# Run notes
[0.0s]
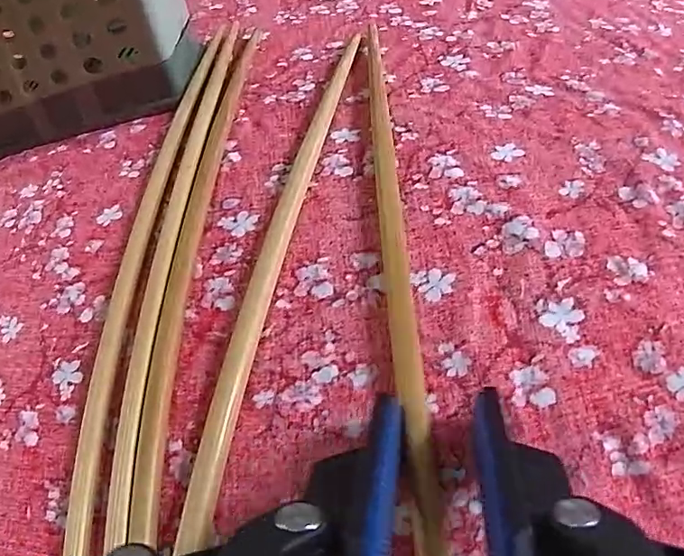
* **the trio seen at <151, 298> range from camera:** 16.7cm
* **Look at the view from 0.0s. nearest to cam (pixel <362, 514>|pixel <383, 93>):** pixel <362, 514>
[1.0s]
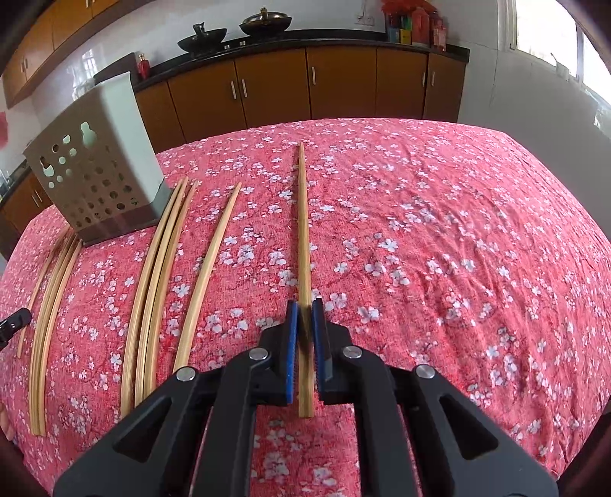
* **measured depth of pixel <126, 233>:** 19.5cm
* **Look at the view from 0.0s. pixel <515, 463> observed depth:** 9.1cm
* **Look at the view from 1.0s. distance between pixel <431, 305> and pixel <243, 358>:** 11.4cm
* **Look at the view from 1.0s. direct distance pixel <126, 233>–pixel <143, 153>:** 8.5cm
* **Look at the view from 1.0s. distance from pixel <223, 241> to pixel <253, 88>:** 127.2cm
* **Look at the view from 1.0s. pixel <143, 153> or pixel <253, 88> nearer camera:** pixel <143, 153>
